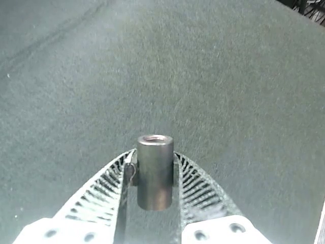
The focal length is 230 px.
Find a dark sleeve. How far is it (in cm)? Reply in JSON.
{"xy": [155, 175], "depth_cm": 11.8}
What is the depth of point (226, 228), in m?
0.078
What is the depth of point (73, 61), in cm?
23.1
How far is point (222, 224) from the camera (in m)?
0.079
